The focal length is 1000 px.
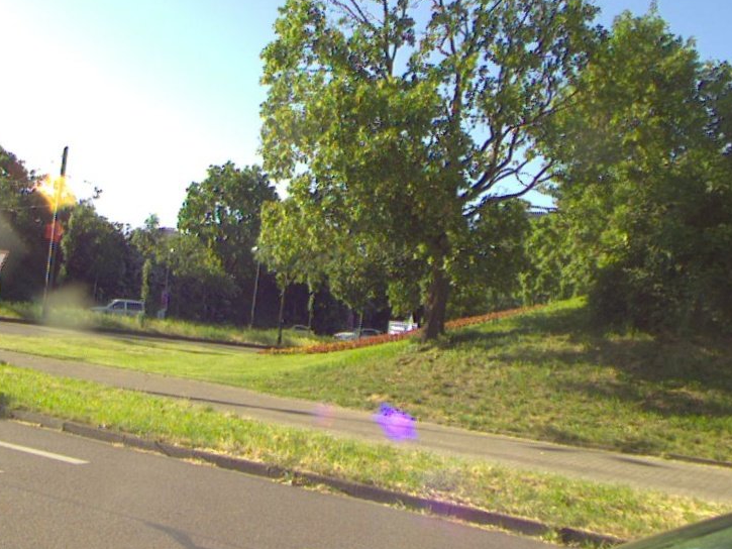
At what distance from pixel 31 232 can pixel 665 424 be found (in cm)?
6679

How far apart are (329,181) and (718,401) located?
8.19m

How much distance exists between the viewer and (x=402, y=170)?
2284cm

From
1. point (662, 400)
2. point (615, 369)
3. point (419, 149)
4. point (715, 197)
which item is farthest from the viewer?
point (419, 149)

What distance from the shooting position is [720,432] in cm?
1754

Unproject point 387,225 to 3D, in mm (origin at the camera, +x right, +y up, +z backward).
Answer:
(368, 941, -20887)

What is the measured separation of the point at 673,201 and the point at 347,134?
262 inches

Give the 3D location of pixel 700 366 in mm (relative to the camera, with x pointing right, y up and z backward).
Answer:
(6221, -1728, -20458)

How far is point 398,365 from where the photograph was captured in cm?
2390

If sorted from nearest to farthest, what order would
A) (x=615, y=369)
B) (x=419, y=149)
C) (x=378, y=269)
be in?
1. (x=615, y=369)
2. (x=419, y=149)
3. (x=378, y=269)

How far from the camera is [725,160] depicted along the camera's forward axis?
20.8 metres

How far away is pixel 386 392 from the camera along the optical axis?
21.4 metres

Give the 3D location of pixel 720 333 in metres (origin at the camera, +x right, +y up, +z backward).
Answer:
(7.00, -1.19, -21.80)

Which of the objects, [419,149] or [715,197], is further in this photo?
[419,149]

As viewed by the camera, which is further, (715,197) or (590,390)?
(715,197)

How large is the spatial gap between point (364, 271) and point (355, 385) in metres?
19.5

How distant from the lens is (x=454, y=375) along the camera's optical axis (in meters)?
22.0

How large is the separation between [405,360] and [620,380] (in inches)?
224

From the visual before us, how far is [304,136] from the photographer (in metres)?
21.6

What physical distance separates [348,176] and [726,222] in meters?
7.78

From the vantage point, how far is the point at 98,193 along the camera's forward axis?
60957 mm

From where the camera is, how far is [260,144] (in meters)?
23.3
